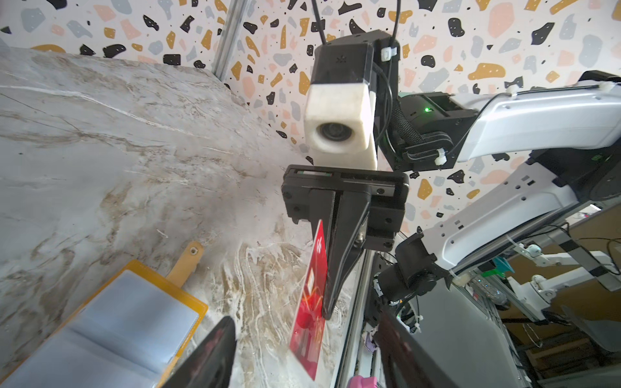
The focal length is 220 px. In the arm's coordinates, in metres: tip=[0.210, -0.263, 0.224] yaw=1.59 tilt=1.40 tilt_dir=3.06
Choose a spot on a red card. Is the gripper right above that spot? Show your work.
Red card: at (310, 302)
Spot straight below the gripper: (304, 331)
Error right in the picture ≈ 0.002 m
Error up in the picture ≈ 0.012 m
Picture right, in the arm's axes = (cos(yaw), sin(yaw)) = (cos(1.59), sin(1.59)) = (-0.019, 1.000)
Picture up, in the arm's axes = (-sin(yaw), cos(yaw)) = (-1.000, -0.019)
Move = error right * picture right + error up * picture up = 0.002 * (-0.019, 1.000) + 0.012 * (-1.000, -0.019) = (-0.012, 0.002) m
Goal = tip + move = (0.210, -0.263) + (-0.012, 0.002) = (0.198, -0.261) m
Length of the move = sqrt((-0.012)^2 + 0.002^2) = 0.012 m
Lined up (within 0.02 m)? 0.012 < 0.02, so yes
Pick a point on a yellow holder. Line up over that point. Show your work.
Yellow holder: at (100, 319)
Spot straight below the gripper: (304, 331)
Error right in the picture ≈ -0.109 m
Error up in the picture ≈ 0.061 m
Picture right, in the arm's axes = (cos(yaw), sin(yaw)) = (cos(1.59), sin(1.59)) = (-0.019, 1.000)
Picture up, in the arm's axes = (-sin(yaw), cos(yaw)) = (-1.000, -0.019)
Move = error right * picture right + error up * picture up = -0.109 * (-0.019, 1.000) + 0.061 * (-1.000, -0.019) = (-0.059, -0.110) m
Goal = tip + move = (0.210, -0.263) + (-0.059, -0.110) = (0.151, -0.373) m
Length of the move = sqrt((-0.059)^2 + (-0.110)^2) = 0.125 m
Lined up before moving (within 0.02 m)? 0.125 >= 0.02, so no
